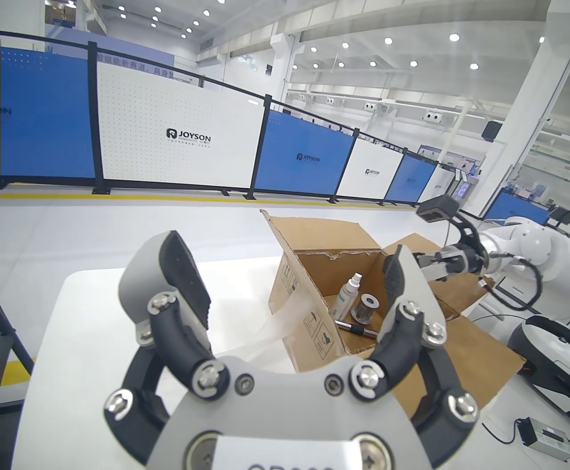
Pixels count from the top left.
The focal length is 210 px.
| the point at column 120, row 114 distance to camera | 1.71 meters |
| the point at column 511, row 192 or the point at column 334, row 167 in front | the point at column 334, row 167 |
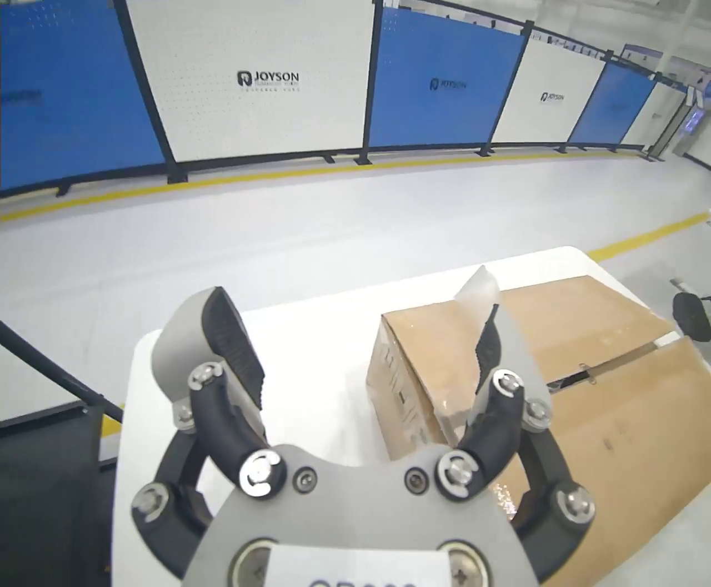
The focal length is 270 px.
| the point at column 546, row 106 distance to camera | 2.80 meters |
| the point at column 333, row 326 or the point at column 471, row 84 in front | the point at column 333, row 326 |
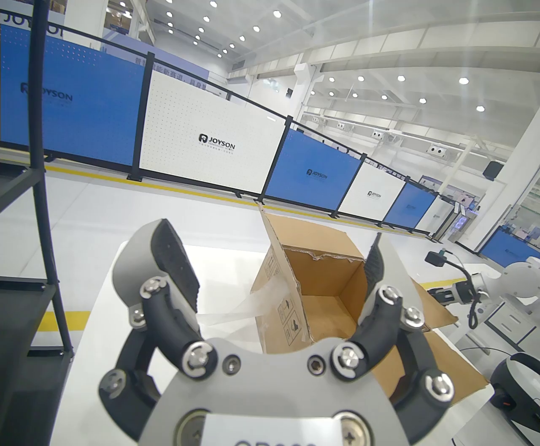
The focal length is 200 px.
| the point at column 333, row 202 distance to camera | 3.52 meters |
| the point at column 180, row 173 or the point at column 292, row 196 in front | the point at column 180, row 173 |
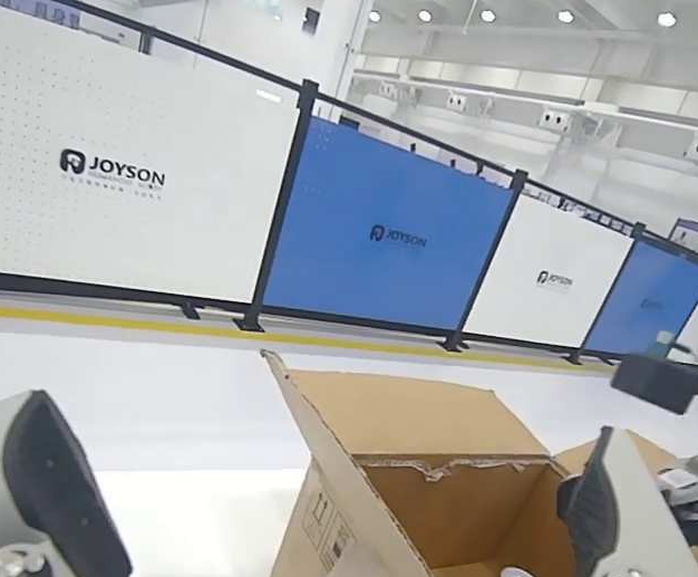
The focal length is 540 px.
| the point at column 424, row 71 distance to camera | 8.48 meters |
| the point at column 585, row 25 or the point at column 618, row 397 in front | the point at column 618, row 397 |
